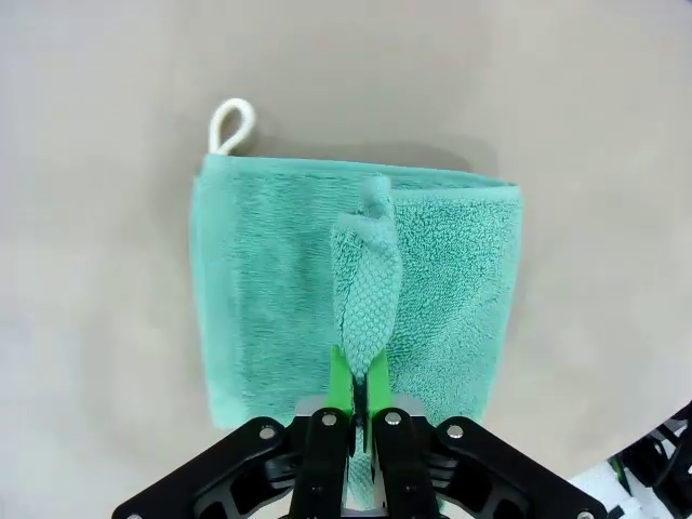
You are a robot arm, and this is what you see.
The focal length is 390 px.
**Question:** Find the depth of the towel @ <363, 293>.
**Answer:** 137 mm from the camera.

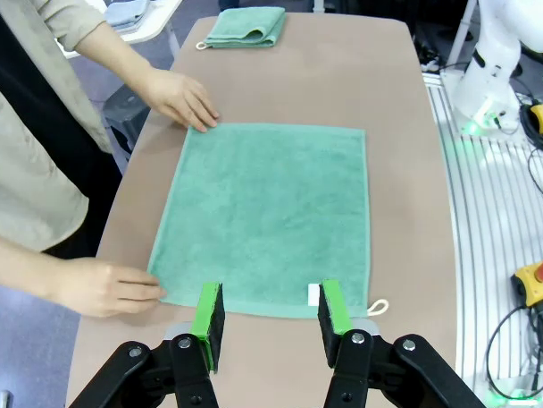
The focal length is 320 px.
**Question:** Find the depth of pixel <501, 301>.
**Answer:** 524 mm from the camera.

